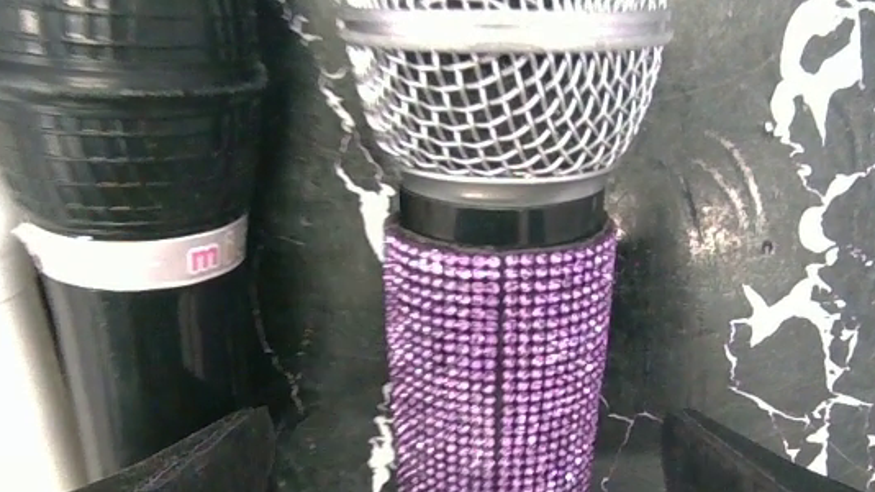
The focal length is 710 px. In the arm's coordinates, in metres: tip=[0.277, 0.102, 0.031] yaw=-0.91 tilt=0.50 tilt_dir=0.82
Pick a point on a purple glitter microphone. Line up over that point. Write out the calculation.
Purple glitter microphone: at (505, 25)
Where the gripper would land: (437, 412)
Error right in the image ≈ 0.013 m
Error up in the image ≈ 0.074 m
Image right, in the arm's axes = (cos(yaw), sin(yaw)) = (cos(-0.91), sin(-0.91)) = (0.614, -0.790)
Image up, in the arm's axes = (-sin(yaw), cos(yaw)) = (0.790, 0.614)
Move = error right × image right + error up × image up = 0.013 × (0.614, -0.790) + 0.074 × (0.790, 0.614) = (0.066, 0.035) m
New position = tip + move = (0.277, 0.102) + (0.066, 0.035) = (0.343, 0.137) m
Length of the move = √(0.066² + 0.035²) = 0.075 m
Lined up to begin with (within 0.02 m)? 0.075 ≥ 0.02, so no
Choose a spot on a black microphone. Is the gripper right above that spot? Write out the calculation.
Black microphone: at (108, 13)
Where the gripper would land: (437, 412)
Error right in the image ≈ -0.041 m
Error up in the image ≈ 0.076 m
Image right, in the arm's axes = (cos(yaw), sin(yaw)) = (cos(-0.91), sin(-0.91)) = (0.614, -0.790)
Image up, in the arm's axes = (-sin(yaw), cos(yaw)) = (0.790, 0.614)
Move = error right × image right + error up × image up = -0.041 × (0.614, -0.790) + 0.076 × (0.790, 0.614) = (0.035, 0.079) m
New position = tip + move = (0.277, 0.102) + (0.035, 0.079) = (0.312, 0.181) m
Length of the move = √(0.035² + 0.079²) = 0.086 m
Lined up (within 0.02 m)? 0.086 ≥ 0.02, so no
